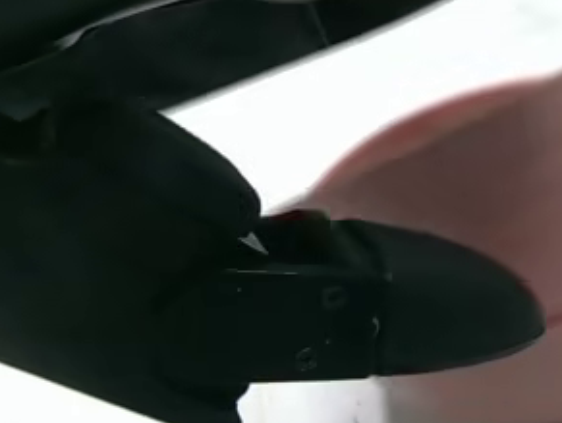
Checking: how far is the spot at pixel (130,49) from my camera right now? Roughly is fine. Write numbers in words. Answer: Eighty-six centimetres
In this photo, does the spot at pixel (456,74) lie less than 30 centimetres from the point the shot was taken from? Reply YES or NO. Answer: NO
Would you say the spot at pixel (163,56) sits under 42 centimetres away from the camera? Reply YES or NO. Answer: NO
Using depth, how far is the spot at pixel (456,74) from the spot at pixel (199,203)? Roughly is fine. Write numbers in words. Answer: Thirty-four centimetres
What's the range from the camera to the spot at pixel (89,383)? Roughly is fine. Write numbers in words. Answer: Ten centimetres
